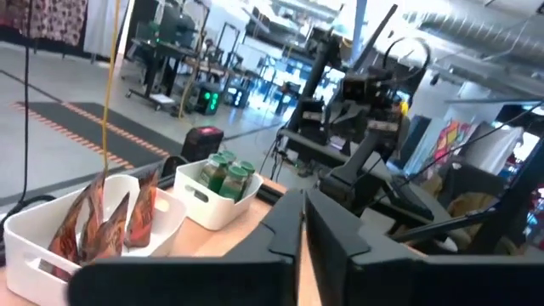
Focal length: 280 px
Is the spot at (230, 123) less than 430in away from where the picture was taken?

yes

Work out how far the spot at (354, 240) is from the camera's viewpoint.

Estimated at 65mm.

